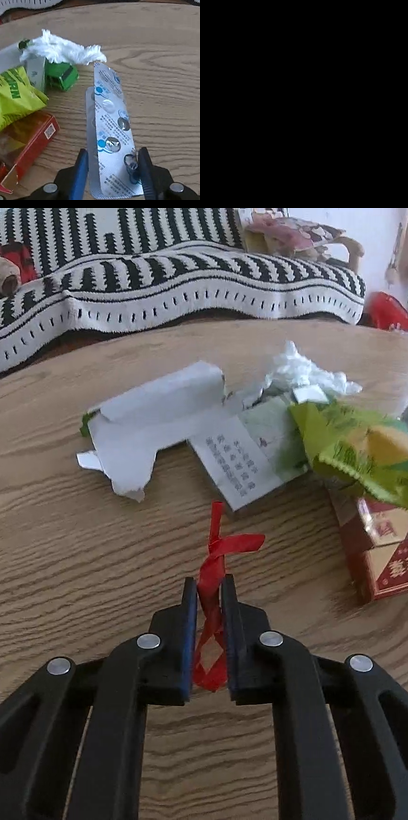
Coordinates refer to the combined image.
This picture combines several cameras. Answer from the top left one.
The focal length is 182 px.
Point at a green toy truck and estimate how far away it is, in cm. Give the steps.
Pixel: (63, 75)
Edges: (44, 74), (78, 78)
Span in the image = sqrt((78 - 44)^2 + (78 - 74)^2) = 34 px
Actual span: about 4.2 cm
Distance from the camera = focal length * actual span / span in the image = 182 * 4.2 / 34 = 22.5 cm
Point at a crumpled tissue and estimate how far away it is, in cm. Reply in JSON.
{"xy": [62, 52], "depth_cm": 21.4}
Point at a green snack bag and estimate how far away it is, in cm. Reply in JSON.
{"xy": [3, 99], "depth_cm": 14.1}
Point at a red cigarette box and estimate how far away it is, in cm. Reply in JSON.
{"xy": [24, 146], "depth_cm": 15.2}
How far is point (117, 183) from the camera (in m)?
0.103
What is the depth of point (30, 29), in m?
0.348
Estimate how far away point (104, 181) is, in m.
0.101
